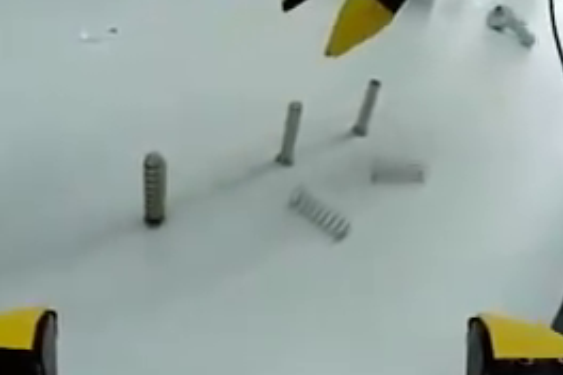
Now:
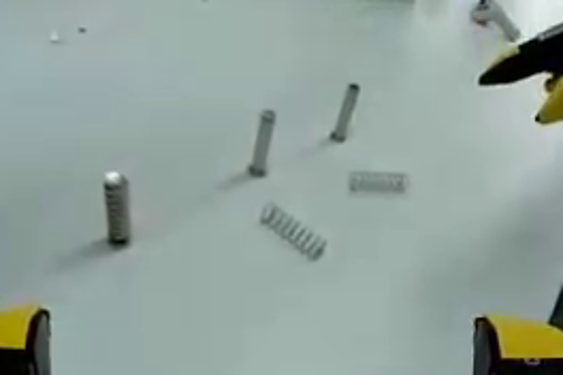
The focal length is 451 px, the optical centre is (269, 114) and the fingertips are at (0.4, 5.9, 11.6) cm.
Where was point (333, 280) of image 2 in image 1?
[353, 265]
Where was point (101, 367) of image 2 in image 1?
[131, 338]
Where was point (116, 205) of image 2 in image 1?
[153, 184]
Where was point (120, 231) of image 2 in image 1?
[155, 210]
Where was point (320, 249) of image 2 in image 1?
[345, 232]
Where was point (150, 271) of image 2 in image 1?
[180, 251]
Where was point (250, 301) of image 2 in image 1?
[277, 278]
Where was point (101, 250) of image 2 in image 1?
[135, 228]
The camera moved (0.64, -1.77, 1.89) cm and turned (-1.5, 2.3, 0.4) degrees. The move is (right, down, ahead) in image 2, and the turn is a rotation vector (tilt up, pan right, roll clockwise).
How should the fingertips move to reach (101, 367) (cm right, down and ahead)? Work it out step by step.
Same point in image 1: (131, 338)
Lens distortion: too large to triangulate
Depth by eye ≈ 20.9 cm
Right of the camera ≈ -9.3 cm
Down from the camera ≈ 14.0 cm
From the fingertips = (right, down, depth) - fingertips = (-9.3, 14.0, 20.9) - (0.4, 5.9, 11.6) = (-9.7, 8.1, 9.3) cm
Between the fingers? no
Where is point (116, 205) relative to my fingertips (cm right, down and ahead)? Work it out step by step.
Same point in image 1: (153, 184)
Lens distortion: too large to triangulate
Depth by eye ≈ 26.3 cm
Right of the camera ≈ -9.5 cm
Down from the camera ≈ 5.6 cm
From the fingertips = (right, down, depth) - fingertips = (-9.5, 5.6, 26.3) - (0.4, 5.9, 11.6) = (-9.9, -0.3, 14.7) cm
Between the fingers? no
